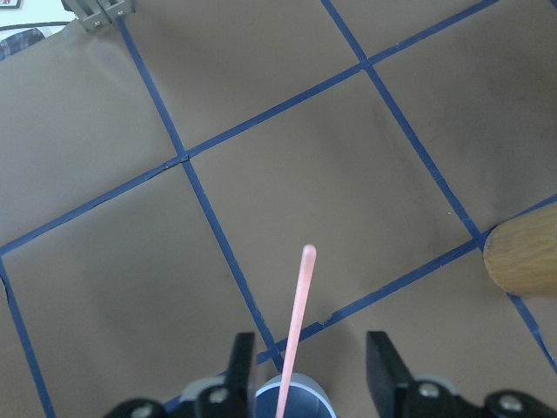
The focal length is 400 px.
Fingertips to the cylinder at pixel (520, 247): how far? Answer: Something like 273 mm.
